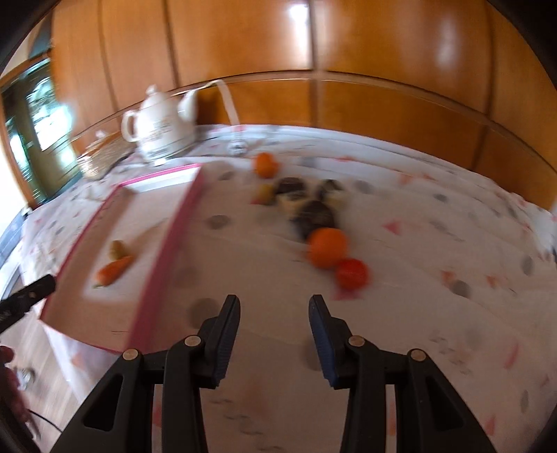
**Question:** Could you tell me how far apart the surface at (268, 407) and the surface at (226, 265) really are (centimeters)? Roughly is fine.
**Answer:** ~14 cm

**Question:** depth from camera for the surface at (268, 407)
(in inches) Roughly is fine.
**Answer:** ~5 in

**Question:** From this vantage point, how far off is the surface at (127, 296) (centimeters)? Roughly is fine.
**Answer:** ~19 cm

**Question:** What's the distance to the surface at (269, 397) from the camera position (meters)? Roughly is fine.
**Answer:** ~0.12 m

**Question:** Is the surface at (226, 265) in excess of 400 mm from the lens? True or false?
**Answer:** False

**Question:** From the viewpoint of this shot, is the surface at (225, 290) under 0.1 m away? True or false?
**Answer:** False

